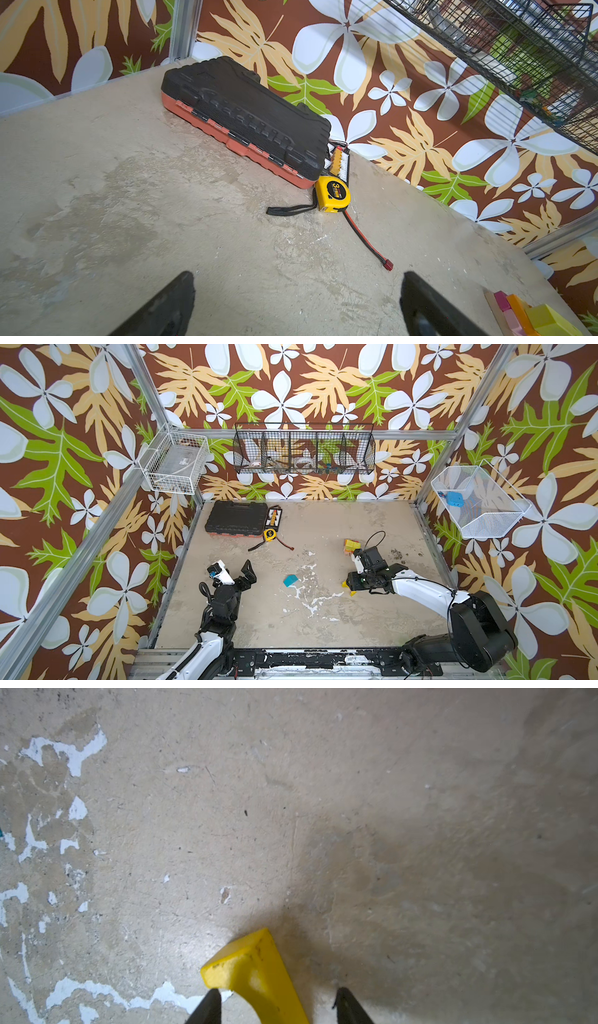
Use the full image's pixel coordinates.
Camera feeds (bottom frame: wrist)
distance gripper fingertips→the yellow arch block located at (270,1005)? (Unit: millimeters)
7

